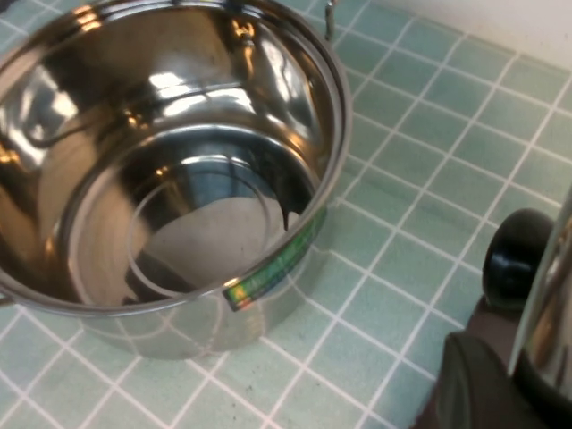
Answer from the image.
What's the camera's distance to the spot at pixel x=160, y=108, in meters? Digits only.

0.42

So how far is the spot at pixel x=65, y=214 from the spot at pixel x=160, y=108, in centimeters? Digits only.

11

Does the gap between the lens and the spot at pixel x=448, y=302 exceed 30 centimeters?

Yes

